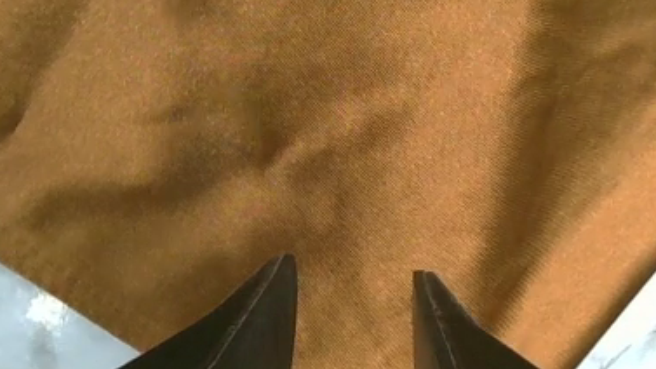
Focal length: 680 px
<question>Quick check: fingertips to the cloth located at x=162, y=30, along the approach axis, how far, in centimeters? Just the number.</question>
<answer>3.4</answer>
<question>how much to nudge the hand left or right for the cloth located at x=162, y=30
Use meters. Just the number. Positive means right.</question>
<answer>-0.038</answer>
